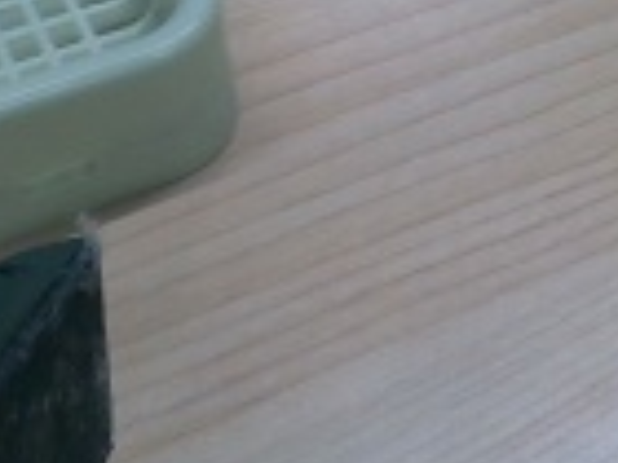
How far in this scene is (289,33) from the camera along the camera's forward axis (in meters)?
0.224

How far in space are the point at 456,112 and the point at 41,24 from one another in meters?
0.089

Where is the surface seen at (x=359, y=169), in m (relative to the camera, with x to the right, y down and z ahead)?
(0.011, -0.013, 0.200)

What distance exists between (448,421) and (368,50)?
93mm

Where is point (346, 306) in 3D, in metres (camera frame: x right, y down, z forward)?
(0.007, 0.014, 0.181)

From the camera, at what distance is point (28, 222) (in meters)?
0.184

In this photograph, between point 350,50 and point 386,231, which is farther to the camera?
point 350,50

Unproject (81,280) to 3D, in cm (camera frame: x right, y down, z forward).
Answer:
(-2.2, 0.5, 9.3)

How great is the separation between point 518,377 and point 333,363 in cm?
3.4

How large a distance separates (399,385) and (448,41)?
90 mm

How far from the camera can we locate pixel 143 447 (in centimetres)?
16.5

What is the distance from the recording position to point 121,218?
193 mm

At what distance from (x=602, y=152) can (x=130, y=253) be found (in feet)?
0.332

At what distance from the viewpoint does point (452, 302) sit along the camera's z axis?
18.2 centimetres

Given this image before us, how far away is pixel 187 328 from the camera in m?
0.178

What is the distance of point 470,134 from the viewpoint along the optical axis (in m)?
0.207

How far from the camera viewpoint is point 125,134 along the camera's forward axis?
18.1cm

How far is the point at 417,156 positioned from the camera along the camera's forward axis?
7.97 inches

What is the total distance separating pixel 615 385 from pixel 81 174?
0.348 ft
